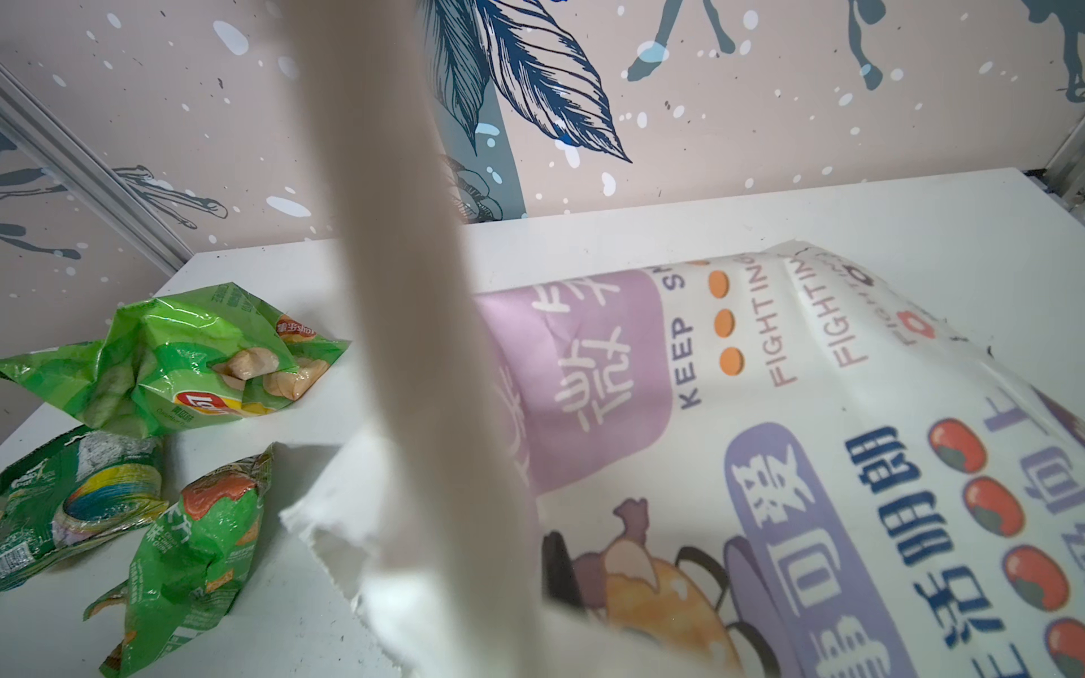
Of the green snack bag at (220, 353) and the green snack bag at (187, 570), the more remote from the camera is the green snack bag at (220, 353).
